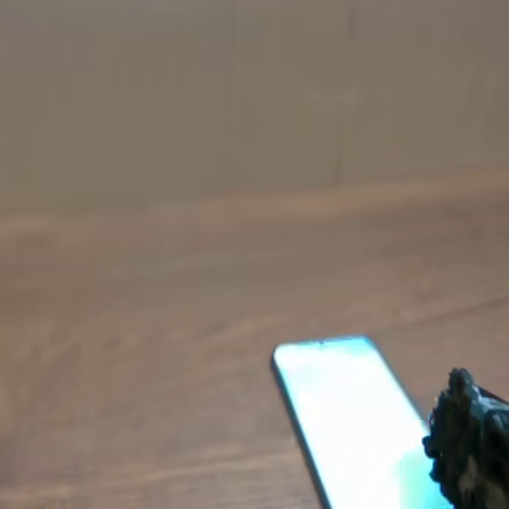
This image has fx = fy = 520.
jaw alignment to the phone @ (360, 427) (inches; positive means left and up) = -3.8, -6.9
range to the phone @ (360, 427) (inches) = 12.3
